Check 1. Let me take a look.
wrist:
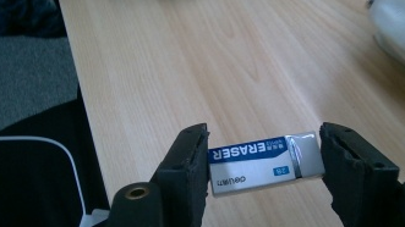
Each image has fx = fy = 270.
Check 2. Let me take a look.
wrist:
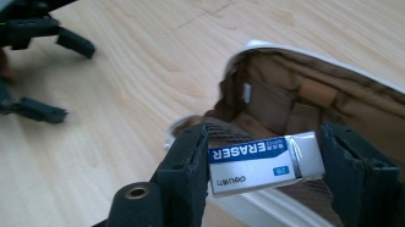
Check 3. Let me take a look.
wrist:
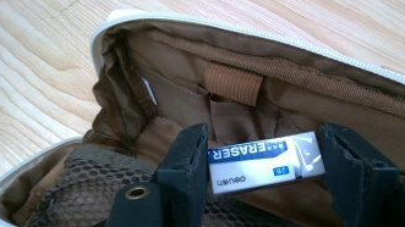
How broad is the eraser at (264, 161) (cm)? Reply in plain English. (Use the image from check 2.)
Close to 1.6 centimetres.
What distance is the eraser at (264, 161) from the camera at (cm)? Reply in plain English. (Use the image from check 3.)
8.7 centimetres or so.
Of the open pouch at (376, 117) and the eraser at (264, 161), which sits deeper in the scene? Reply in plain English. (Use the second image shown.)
It's the open pouch.
